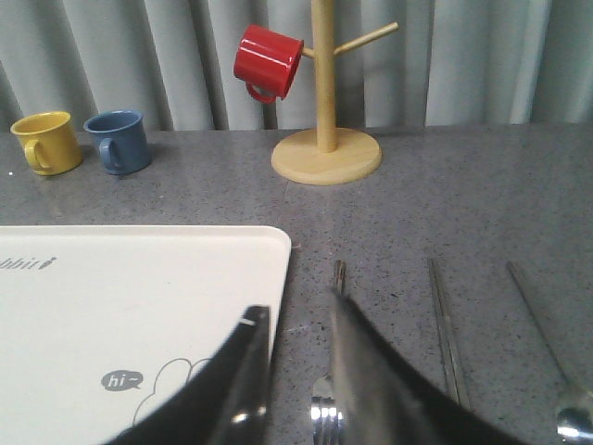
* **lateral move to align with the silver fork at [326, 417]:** 18 millimetres to the right
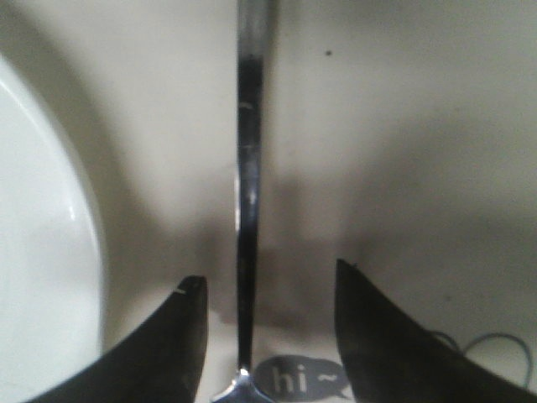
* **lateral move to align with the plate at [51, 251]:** 68 millimetres to the left
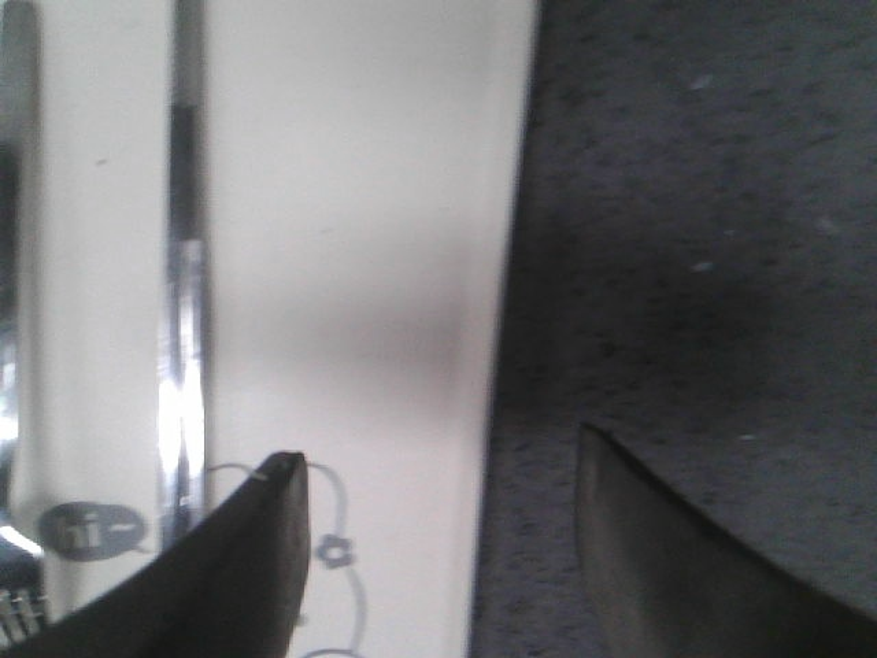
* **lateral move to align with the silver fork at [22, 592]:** 119 millimetres to the left
